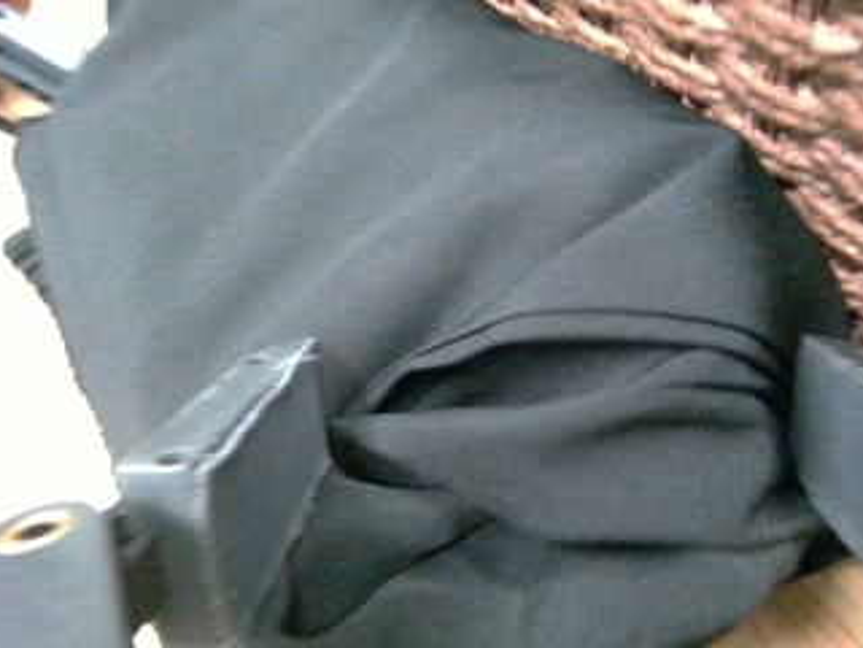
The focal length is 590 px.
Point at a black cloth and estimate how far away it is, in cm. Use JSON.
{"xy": [373, 176], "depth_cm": 11.0}
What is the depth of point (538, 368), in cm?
9.0
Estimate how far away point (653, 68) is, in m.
0.109
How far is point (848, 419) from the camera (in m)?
0.079
